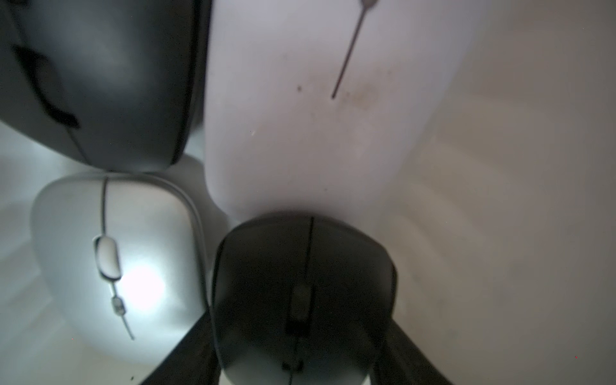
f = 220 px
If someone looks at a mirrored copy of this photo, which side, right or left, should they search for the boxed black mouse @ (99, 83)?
Right.
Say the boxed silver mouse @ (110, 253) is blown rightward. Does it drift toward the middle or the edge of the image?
The middle.
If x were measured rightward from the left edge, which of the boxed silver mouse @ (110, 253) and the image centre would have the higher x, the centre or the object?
The centre.
